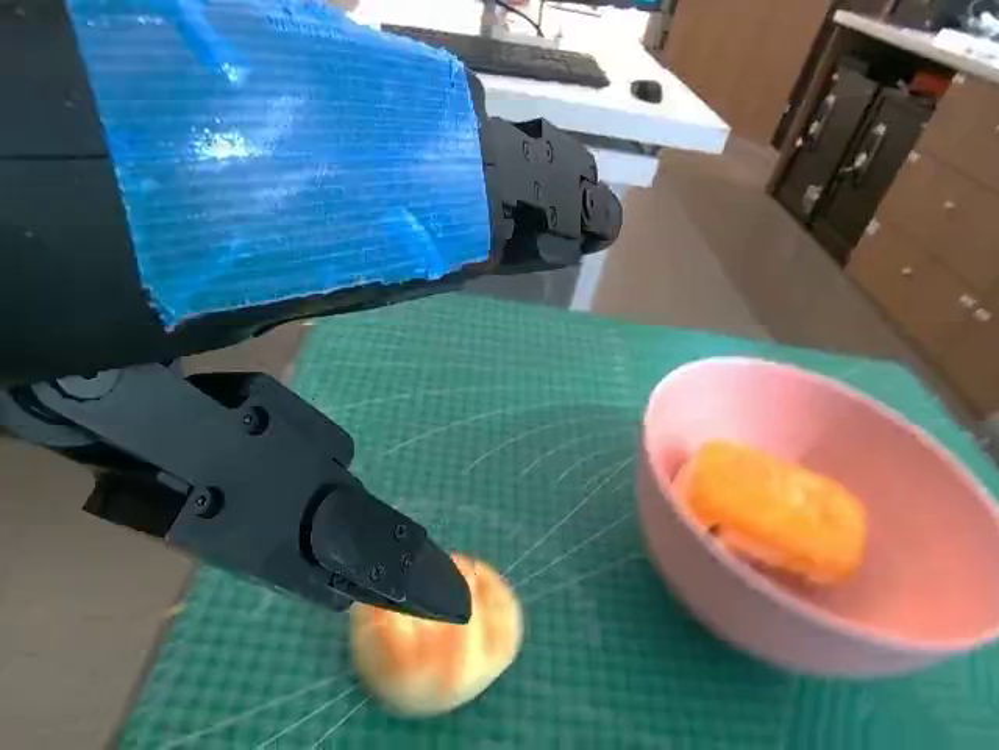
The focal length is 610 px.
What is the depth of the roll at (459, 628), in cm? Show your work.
True size ≈ 7.6 cm
Endpoints: (361, 679), (517, 599)
Apparent size = √((517 - 361)² + (679 - 599)²) = 175 px
Distance from the camera = focal length × true size / apparent size = 610 × 7.6 / 175 = 26.5 cm
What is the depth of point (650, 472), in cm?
29.8
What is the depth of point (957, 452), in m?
0.527
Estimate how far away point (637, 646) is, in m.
0.328
